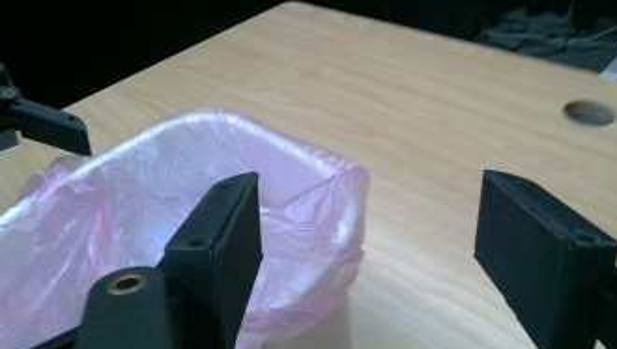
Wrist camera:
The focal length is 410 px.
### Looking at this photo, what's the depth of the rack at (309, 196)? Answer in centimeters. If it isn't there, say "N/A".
N/A

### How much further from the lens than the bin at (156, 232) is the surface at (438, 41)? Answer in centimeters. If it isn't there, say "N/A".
Estimated 37.7cm.

